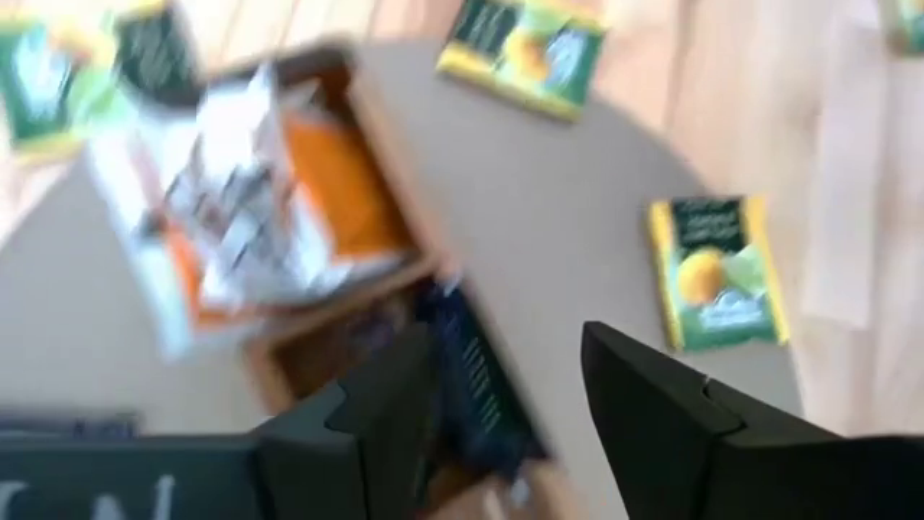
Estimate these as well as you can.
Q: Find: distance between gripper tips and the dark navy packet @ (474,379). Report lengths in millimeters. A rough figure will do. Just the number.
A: 30
